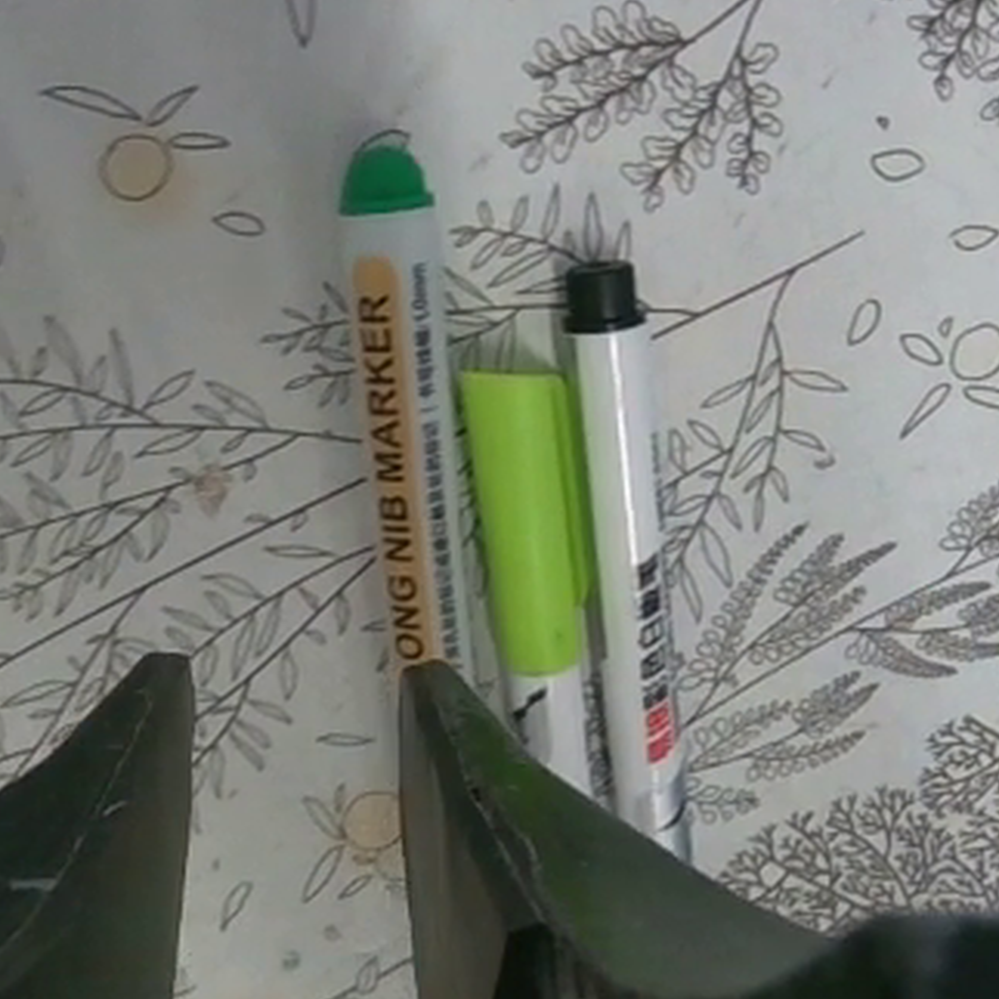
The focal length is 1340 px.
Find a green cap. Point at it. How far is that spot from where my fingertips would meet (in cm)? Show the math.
Where the fingertips would meet: pixel (296, 690), depth ≈ 14.9 cm
Green cap: pixel (533, 508), depth ≈ 17.3 cm
Ahead = object depth - fingertip depth = 17.3 - 14.9 = 2.4 cm
Right of the fingertips ≈ 3.0 cm
Down from the fingertips ≈ -2.0 cm
Total distance = sqrt(ahead^2 + right^2 + down^2) = sqrt(2.4^2 + 3.0^2 + (-2.0)^2) = 4.3 cm
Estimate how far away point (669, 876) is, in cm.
8.7
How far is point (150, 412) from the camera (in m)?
0.174
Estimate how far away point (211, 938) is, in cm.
19.8
